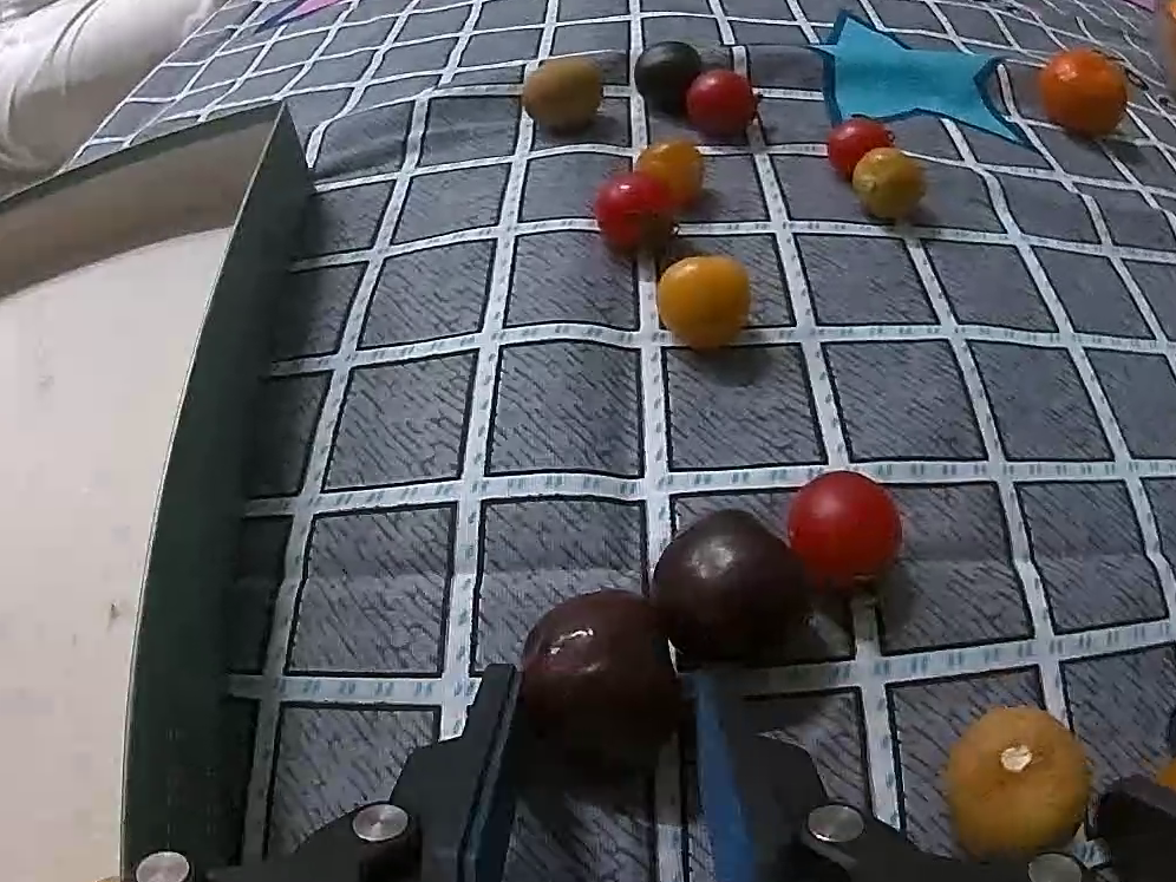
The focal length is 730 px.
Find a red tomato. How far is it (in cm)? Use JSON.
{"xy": [845, 528], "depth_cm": 12.6}
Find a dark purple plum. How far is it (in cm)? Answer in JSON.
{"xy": [600, 672], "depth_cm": 11.1}
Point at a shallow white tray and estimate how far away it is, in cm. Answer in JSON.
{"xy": [226, 353], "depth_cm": 15.2}
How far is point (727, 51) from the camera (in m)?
0.240
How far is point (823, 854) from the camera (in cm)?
7.2
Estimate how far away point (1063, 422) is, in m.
0.156
